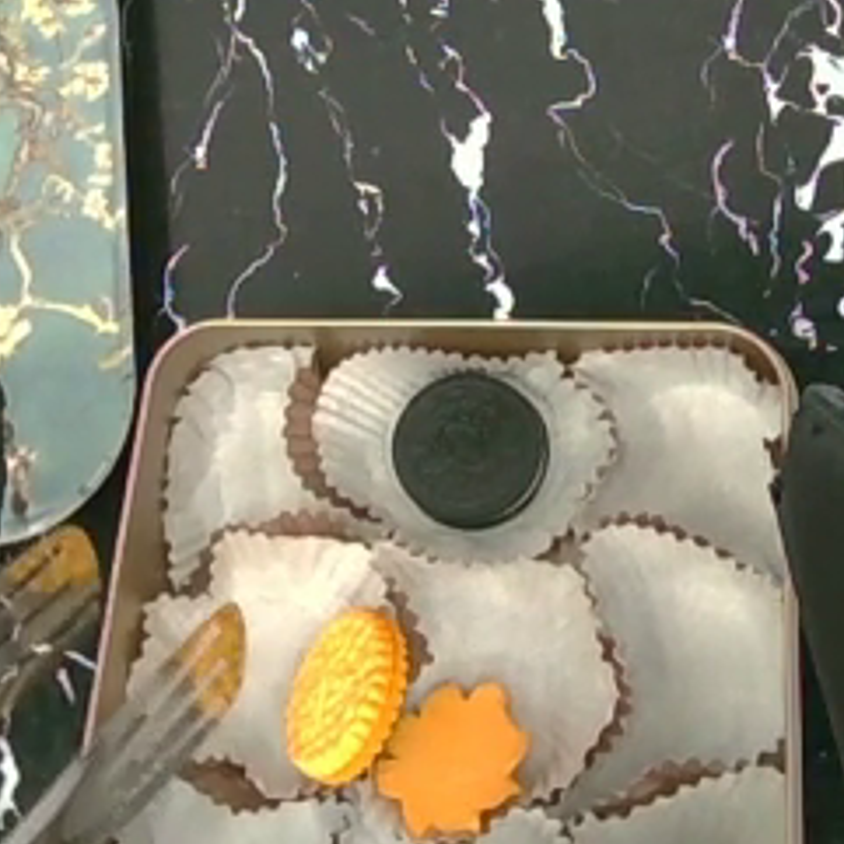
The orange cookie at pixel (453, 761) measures 3.8 centimeters across.
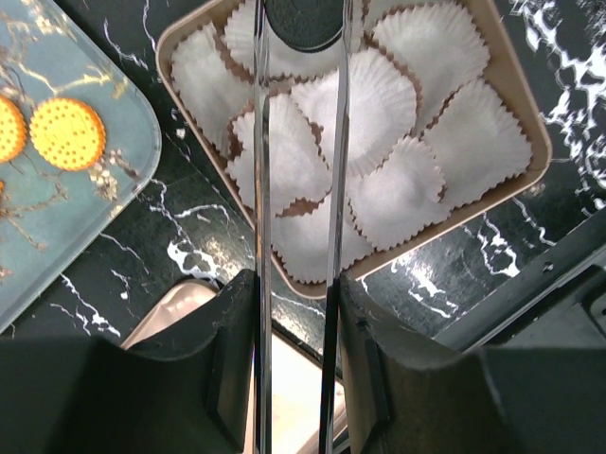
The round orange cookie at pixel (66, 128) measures 4.9 centimeters across.
